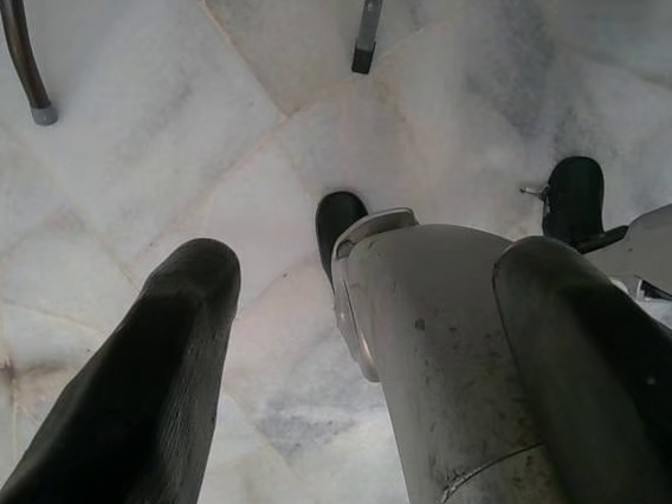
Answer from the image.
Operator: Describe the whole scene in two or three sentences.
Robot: The view looks down at a pale, marble-like floor with grey veining and visible seams. Two dark, rounded gripper fingers reach in from the bottom, with a scuffed grey curved body between them and dark rounded pieces near the floor. The ends of two thin legs, possibly from furniture, show at the top.
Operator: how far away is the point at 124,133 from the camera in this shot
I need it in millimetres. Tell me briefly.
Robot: The depth is 573 millimeters.
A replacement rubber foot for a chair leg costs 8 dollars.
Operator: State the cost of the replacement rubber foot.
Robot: The replacement rubber foot costs 8 dollars.
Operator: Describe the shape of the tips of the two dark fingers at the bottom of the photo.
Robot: Rounded and blunt
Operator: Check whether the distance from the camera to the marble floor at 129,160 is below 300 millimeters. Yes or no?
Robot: no
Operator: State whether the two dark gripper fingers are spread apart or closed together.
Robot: The two gripper fingers are spread apart.
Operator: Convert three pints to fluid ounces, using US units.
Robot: 48 US fluid ounces
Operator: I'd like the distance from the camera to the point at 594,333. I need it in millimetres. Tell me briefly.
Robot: Approximately 69 millimeters.
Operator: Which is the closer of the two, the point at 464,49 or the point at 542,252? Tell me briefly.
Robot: Going with the point at 542,252.
